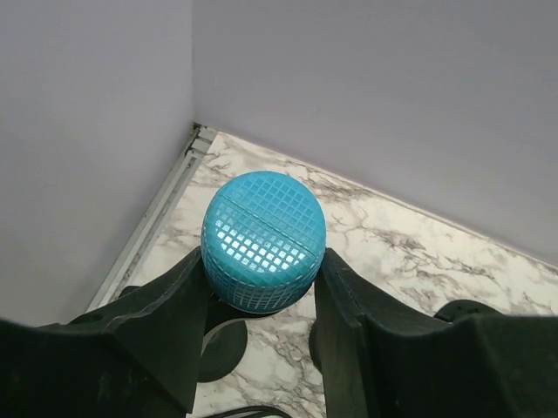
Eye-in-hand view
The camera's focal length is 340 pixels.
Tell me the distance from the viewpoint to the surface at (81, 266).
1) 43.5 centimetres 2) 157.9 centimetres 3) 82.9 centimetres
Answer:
1)
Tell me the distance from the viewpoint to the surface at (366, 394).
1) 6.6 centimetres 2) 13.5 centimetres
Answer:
1)
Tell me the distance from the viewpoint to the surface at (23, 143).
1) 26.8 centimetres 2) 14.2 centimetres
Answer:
1)
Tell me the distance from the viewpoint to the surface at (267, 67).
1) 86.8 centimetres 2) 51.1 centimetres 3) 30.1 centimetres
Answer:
2)
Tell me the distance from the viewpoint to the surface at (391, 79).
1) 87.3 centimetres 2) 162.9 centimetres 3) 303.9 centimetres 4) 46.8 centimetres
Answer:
4)
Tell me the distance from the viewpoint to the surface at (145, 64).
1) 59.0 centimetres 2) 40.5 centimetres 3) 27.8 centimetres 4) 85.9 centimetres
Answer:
2)
